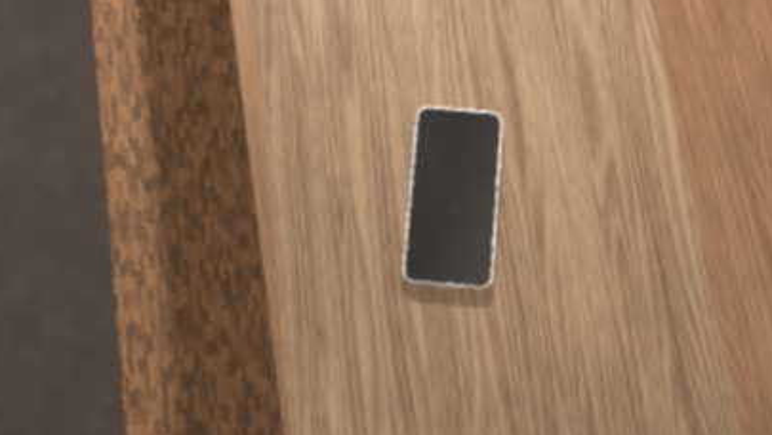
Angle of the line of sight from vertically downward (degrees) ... 15
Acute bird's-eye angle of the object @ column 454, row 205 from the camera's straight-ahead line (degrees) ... 8
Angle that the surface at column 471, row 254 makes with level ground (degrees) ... 0
